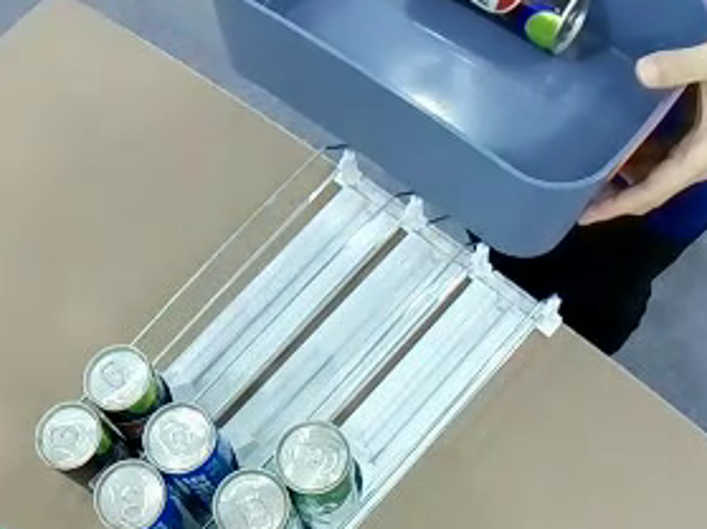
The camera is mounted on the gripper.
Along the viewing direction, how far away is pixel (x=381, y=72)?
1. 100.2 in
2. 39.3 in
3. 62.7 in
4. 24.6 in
4
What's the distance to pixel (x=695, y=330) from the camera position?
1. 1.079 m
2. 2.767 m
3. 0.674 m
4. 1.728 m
4
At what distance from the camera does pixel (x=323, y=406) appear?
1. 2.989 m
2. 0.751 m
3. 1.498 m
2
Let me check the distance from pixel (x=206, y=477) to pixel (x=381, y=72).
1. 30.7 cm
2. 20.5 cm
1
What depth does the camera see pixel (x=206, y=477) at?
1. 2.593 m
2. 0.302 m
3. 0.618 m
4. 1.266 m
3
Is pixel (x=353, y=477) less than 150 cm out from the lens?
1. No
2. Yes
2
